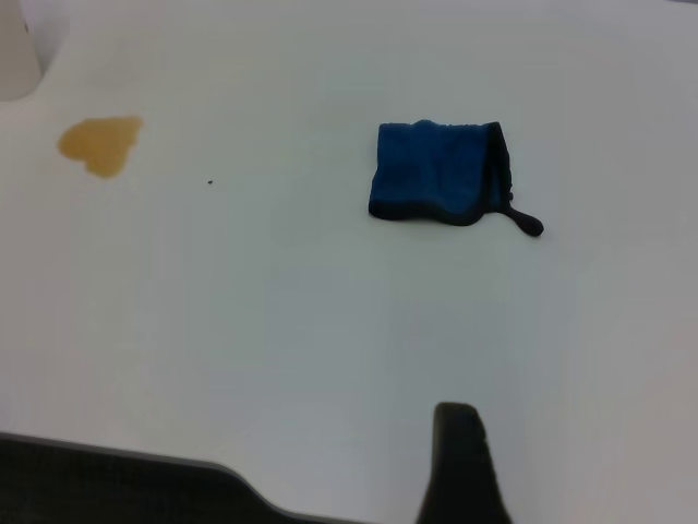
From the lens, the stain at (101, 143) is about 24.4 in away.
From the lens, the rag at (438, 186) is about 22.7 in away.
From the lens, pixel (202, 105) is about 25.4 in away.
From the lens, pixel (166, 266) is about 21.6 in away.
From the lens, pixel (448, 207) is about 22.3 in away.
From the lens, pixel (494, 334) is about 20.4 in away.
